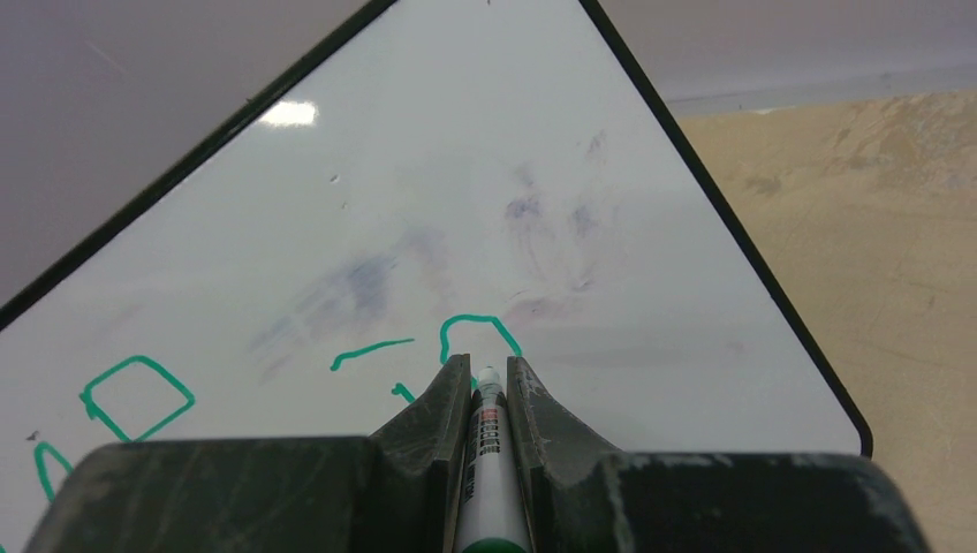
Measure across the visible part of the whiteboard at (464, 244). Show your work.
Physical span ≈ 25.6 cm
Endpoints: (21, 295), (731, 214)
Span in the image = √((731 − 21)² + (295 − 214)²) = 715 px
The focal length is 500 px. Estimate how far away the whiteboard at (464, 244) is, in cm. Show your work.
Depth = focal length × physical span / span in the image = 500 × 25.6 / 715 = 17.9 cm
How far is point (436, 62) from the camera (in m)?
0.172
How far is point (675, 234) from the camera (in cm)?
19.0
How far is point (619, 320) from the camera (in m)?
0.194
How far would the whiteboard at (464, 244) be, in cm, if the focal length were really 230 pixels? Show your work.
Depth = focal length × physical span / span in the image = 230 × 25.6 / 715 = 8.2 cm
